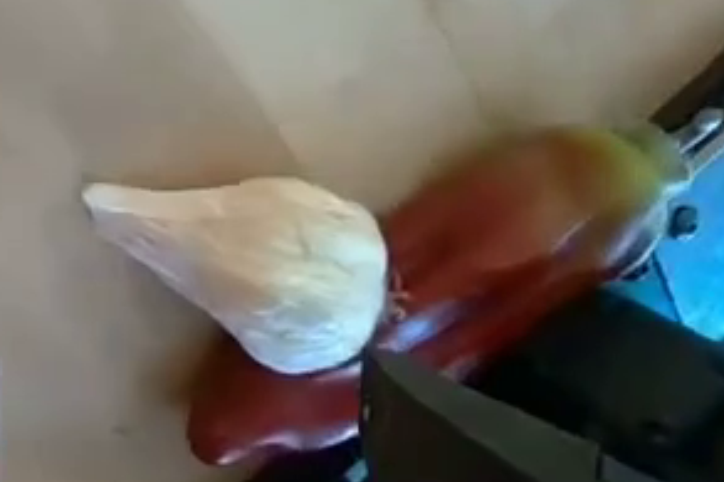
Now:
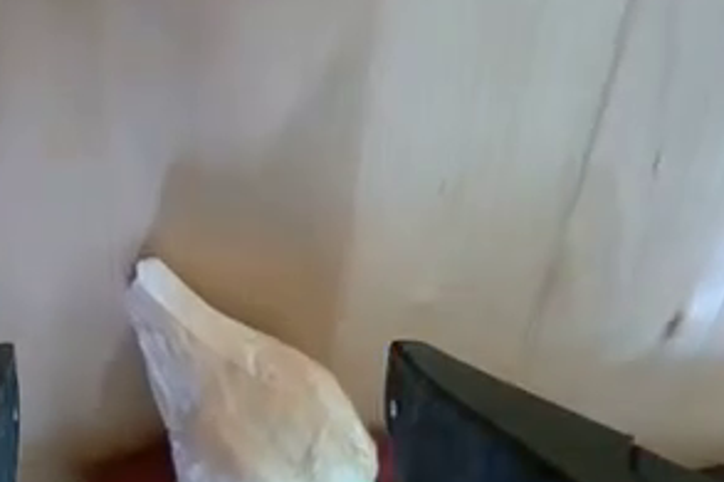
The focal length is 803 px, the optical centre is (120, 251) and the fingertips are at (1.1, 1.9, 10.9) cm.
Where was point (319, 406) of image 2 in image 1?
[292, 205]
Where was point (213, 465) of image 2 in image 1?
[239, 302]
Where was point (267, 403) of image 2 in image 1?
[249, 228]
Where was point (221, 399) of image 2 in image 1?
[212, 249]
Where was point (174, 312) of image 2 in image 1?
[134, 212]
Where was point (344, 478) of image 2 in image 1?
[344, 244]
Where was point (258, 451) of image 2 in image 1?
[263, 266]
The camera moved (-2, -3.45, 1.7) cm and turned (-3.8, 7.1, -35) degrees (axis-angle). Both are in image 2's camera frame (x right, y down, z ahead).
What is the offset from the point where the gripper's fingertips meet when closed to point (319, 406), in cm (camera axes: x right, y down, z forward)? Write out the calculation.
Match in image 1: (292, 205)
Lens distortion: small
Corrected for the turn = (292, 205) rotated by (3.8, -7.1, 35) degrees = (207, 232)
Parallax in y = 232 - 406 = -174 px
Pixels from centre = 232 - 251 = -19 px
Depth = (focal length * move down - pixels from centre * move ahead) / parallax = (803 * (-3.45) - (-19) * 1.7) / (-174) = (-2770.35 - (-32.3)) / (-174) = -2738.05 / (-174) = 15.7 cm
Right of the camera = (x - centre x) * depth / focal length = (319 - 120) * 15.7 / 803 = 3.9 cm
Down from the camera = (y - centre y) * depth / focal length = (406 - 251) * 15.7 / 803 = 3.0 cm
From the fingertips = (right, down, depth) - fingertips = (3.9, 3.0, 15.7) - (1.1, 1.9, 10.9) = (2.8, 1.1, 4.8) cm
Between the fingers? no
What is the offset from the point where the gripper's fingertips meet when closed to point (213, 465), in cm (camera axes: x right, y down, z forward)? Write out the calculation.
Match in image 1: (239, 302)
Lens distortion: small
Corrected for the turn = (239, 302) rotated by (3.8, -7.1, 35) degrees = (110, 281)
Parallax in y = 281 - 465 = -184 px
Pixels from centre = 281 - 251 = 30 px
Depth = (focal length * move down - pixels from centre * move ahead) / parallax = (803 * (-3.45) - 30 * 1.7) / (-184) = (-2770.35 - 51) / (-184) = -2821.35 / (-184) = 15.3 cm
Right of the camera = (x - centre x) * depth / focal length = (213 - 120) * 15.3 / 803 = 1.8 cm
Down from the camera = (y - centre y) * depth / focal length = (465 - 251) * 15.3 / 803 = 4.1 cm
From the fingertips = (right, down, depth) - fingertips = (1.8, 4.1, 15.3) - (1.1, 1.9, 10.9) = (0.7, 2.2, 4.4) cm
Between the fingers? no
